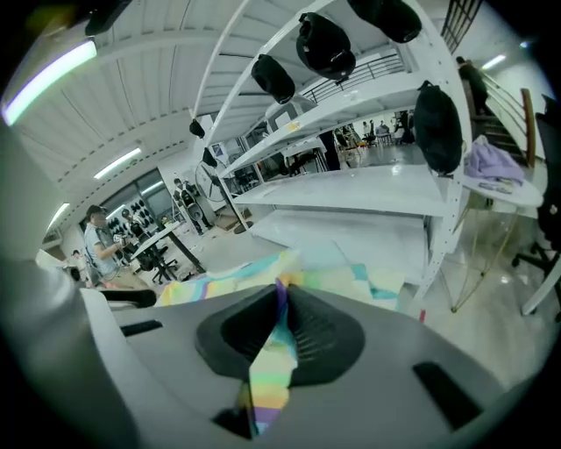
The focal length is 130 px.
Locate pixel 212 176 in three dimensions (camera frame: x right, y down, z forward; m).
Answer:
(-1.189, -0.773, 2.034)

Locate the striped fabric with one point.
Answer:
(268, 369)

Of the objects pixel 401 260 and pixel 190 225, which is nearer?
pixel 401 260

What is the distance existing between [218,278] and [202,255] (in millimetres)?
2280

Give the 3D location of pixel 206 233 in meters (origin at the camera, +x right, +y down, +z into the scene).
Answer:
(-1.991, 0.298, 3.181)

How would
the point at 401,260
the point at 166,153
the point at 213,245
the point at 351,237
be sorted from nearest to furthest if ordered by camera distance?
1. the point at 401,260
2. the point at 351,237
3. the point at 213,245
4. the point at 166,153

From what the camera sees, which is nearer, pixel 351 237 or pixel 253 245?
pixel 351 237

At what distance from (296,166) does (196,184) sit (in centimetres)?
330.5

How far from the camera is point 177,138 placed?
9.702 ft

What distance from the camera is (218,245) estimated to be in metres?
2.28

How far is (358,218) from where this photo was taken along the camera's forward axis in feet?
3.74

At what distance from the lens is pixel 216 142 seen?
1383 millimetres

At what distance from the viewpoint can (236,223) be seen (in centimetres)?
281.8

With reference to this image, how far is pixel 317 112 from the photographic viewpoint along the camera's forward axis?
1.407ft

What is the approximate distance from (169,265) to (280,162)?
10.336ft

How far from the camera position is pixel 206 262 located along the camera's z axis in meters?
1.88

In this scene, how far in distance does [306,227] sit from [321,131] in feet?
3.03

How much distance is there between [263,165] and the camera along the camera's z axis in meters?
5.51
